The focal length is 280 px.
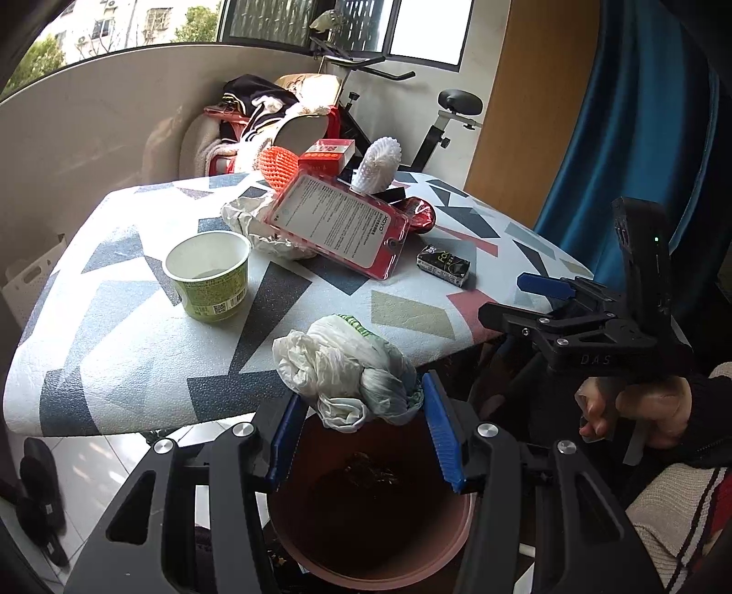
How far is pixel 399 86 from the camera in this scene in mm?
1209

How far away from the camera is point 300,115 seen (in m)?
0.85

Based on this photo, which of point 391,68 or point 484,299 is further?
point 391,68

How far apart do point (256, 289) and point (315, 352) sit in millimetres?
194

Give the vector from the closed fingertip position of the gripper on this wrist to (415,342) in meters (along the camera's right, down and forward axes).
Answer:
(0.048, 0.002, 0.128)

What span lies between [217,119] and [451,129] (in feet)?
3.69

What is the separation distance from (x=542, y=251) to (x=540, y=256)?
0.122 feet

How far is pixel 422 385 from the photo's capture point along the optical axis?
11.8 centimetres

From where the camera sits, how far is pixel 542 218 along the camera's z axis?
74.1cm

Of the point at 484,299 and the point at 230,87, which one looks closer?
the point at 484,299

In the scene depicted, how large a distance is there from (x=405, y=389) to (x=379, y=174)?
0.34 meters

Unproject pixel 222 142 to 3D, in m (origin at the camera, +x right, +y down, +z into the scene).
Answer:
(-0.582, -0.664, 0.910)

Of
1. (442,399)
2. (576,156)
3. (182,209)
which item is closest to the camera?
(442,399)

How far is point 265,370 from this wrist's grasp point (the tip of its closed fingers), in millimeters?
110

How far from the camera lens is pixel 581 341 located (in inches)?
4.77

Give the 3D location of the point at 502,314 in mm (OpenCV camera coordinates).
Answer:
(90, 7, 169)

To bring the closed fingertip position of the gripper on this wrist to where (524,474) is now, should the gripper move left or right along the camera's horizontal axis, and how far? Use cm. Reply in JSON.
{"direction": "right", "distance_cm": 4.7}

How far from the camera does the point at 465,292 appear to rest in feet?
1.08

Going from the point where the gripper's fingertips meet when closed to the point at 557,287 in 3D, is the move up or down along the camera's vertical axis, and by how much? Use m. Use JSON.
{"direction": "up", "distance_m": 0.050}

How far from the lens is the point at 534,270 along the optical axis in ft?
1.37

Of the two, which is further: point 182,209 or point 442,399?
point 182,209

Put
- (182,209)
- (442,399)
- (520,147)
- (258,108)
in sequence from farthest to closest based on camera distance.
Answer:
(258,108) → (520,147) → (182,209) → (442,399)

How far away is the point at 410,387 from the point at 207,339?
0.18 metres

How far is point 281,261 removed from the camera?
0.32 m

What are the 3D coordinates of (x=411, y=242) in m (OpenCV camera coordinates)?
(0.069, -0.090, 0.405)

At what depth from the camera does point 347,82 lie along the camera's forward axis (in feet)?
4.31

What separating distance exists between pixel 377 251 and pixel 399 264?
1.61 inches
